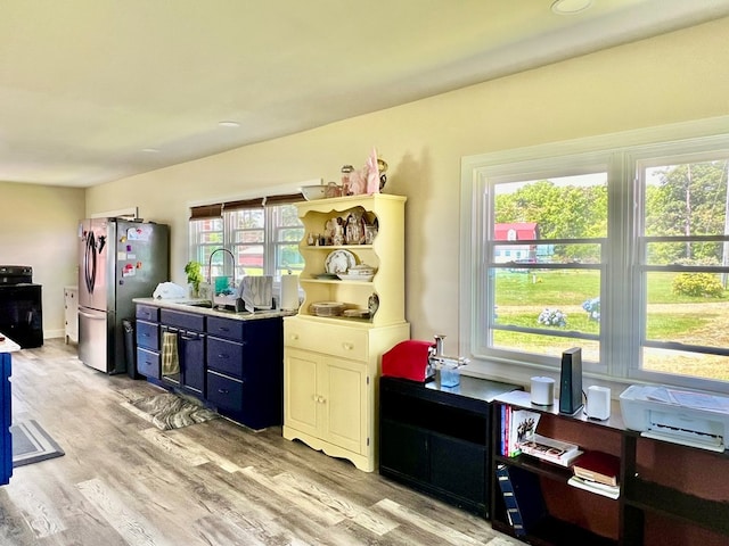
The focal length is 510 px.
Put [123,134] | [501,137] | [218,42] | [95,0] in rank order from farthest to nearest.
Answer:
1. [123,134]
2. [501,137]
3. [218,42]
4. [95,0]

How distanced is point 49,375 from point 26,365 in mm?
712

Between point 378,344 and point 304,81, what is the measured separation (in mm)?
1651

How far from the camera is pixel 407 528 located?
99.9 inches

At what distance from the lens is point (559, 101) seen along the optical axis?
2719 mm

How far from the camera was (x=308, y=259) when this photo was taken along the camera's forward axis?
3.84m

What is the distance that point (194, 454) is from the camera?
3457mm

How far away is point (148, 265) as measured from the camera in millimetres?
5898

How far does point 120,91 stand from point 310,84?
1.21 m

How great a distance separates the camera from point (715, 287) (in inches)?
91.7

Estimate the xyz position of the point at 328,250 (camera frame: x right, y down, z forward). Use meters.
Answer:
(-0.27, -0.17, 3.86)

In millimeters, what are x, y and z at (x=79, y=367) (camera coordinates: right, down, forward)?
(-3340, 1113, 5957)

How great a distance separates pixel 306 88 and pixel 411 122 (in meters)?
0.75

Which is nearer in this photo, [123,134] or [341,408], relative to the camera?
[341,408]

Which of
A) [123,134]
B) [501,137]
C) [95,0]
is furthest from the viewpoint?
[123,134]

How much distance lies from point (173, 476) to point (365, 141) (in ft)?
8.44

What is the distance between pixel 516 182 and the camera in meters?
2.97

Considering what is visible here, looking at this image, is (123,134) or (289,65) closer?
(289,65)

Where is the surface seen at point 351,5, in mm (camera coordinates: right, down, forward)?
(-53, -1088, 2064)

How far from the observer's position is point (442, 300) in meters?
3.28

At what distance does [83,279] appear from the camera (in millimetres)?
6023

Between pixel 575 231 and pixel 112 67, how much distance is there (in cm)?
266
